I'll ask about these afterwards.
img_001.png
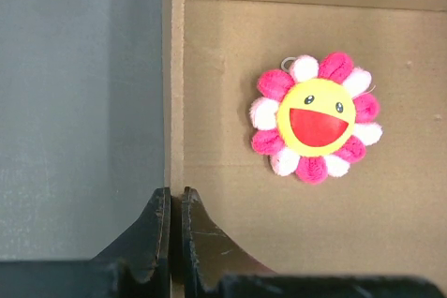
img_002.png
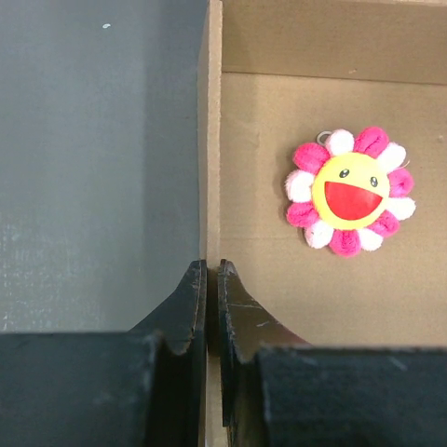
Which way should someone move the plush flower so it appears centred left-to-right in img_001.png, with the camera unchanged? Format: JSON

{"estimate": "left"}

